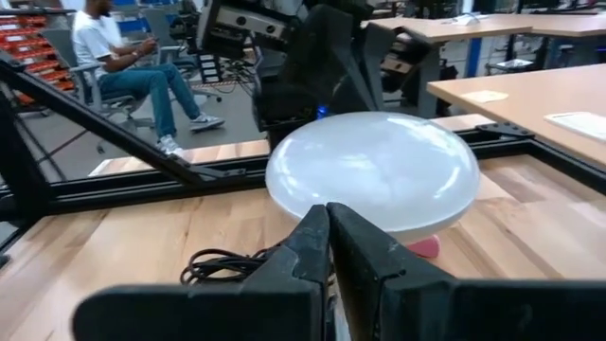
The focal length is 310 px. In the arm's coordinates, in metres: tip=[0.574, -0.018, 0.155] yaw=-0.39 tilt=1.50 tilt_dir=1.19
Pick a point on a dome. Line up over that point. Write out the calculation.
Dome: at (382, 162)
Going straight down, the gripper lands: below the picture
Gap right in the picture ≈ 0.026 m
Gap up in the picture ≈ 0.039 m
Picture right, in the arm's axes = (cos(yaw), sin(yaw)) = (cos(-0.39), sin(-0.39)) = (0.925, -0.380)
Picture up, in the arm's axes = (-sin(yaw), cos(yaw)) = (0.380, 0.925)
Move = gap right × picture right + gap up × picture up = 0.026 × (0.925, -0.380) + 0.039 × (0.380, 0.925) = (0.039, 0.026) m
Target = tip + move = (0.574, -0.018) + (0.039, 0.026) = (0.613, 0.008) m
Length of the move = √(0.039² + 0.026²) = 0.047 m
Already lined up (within 0.02 m)? 0.047 ≥ 0.02, so no
